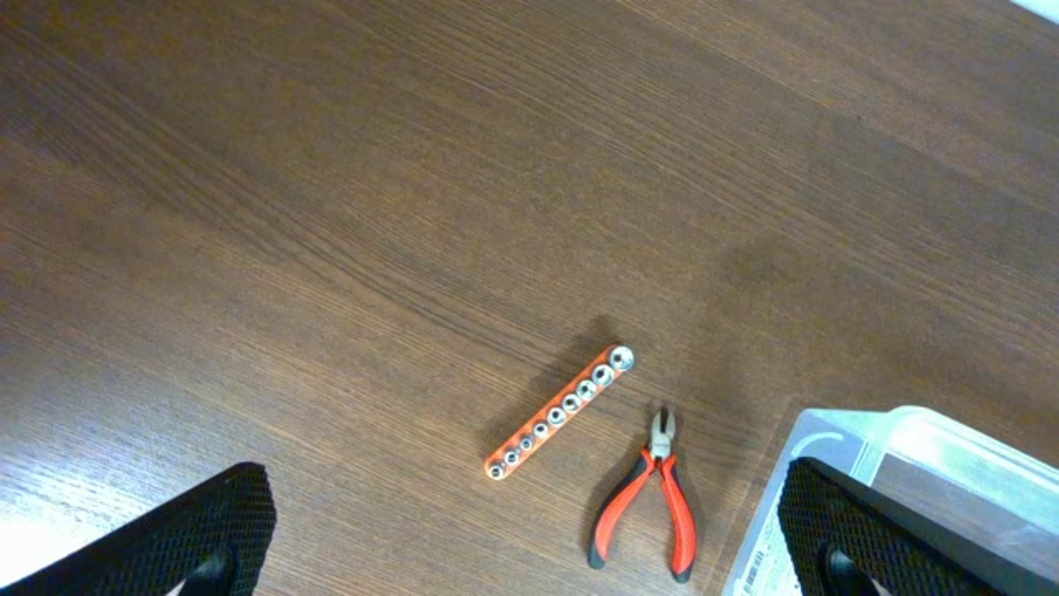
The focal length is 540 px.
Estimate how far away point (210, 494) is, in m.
0.078
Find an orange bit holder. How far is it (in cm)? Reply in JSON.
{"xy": [523, 444], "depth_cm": 35.1}
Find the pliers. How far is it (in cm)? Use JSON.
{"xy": [656, 457], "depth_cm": 35.6}
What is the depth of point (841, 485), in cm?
7.9
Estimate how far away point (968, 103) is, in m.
0.409
